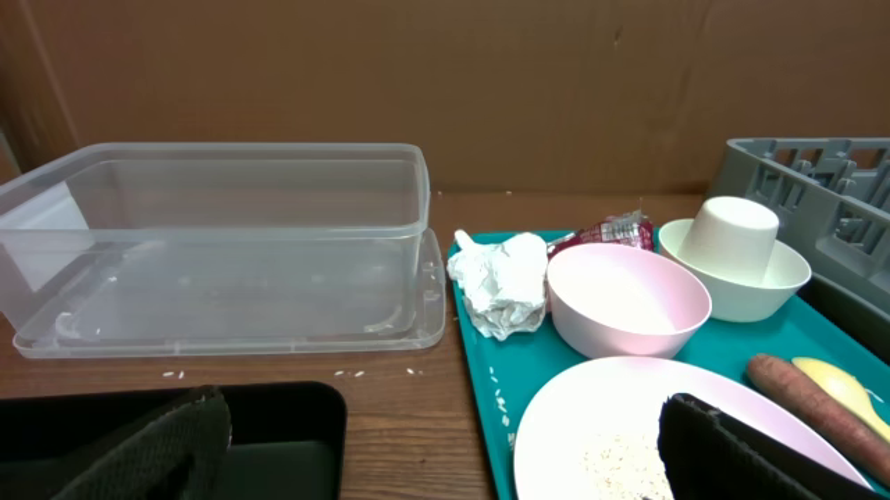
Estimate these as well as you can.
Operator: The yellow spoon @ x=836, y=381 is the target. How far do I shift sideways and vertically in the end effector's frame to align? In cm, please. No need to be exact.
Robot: 27 cm right; 14 cm down.
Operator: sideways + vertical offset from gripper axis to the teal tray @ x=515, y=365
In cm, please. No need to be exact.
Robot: 5 cm right; 15 cm down.
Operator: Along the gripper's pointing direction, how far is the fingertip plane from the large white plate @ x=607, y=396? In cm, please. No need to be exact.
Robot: ~15 cm.
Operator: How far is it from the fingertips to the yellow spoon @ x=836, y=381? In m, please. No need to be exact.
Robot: ~0.35 m.
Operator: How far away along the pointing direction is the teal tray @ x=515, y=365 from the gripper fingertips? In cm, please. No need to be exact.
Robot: ~19 cm.
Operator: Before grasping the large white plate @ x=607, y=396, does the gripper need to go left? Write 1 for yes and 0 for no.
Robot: 0
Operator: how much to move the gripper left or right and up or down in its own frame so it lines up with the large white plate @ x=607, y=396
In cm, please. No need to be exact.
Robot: 11 cm right; 14 cm down.
